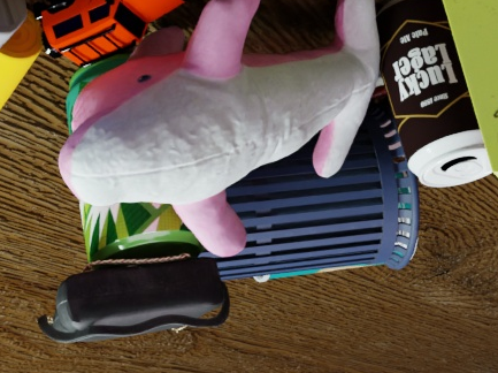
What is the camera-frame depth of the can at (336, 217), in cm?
100.1
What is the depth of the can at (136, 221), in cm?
75.2
